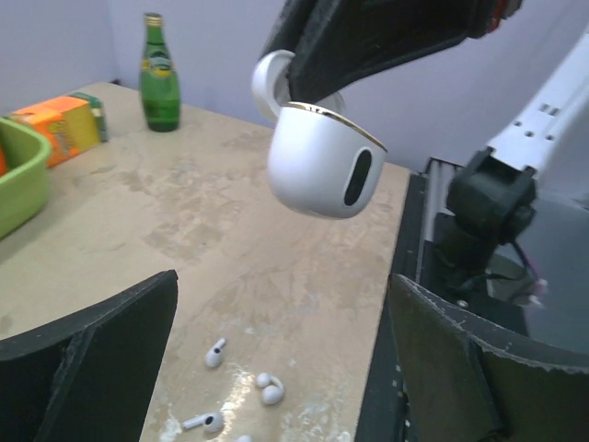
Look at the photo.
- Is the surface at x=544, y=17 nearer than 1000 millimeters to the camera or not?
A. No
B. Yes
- B
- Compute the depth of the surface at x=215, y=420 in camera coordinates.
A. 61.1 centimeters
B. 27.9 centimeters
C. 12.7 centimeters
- B
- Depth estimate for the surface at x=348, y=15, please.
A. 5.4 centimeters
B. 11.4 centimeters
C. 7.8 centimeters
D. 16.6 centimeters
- B
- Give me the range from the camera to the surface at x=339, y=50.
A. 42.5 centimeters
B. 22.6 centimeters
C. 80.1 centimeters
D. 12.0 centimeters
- D
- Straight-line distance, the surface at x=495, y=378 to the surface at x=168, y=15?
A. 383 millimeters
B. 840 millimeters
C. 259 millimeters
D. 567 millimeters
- B
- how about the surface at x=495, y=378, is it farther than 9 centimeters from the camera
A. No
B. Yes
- A
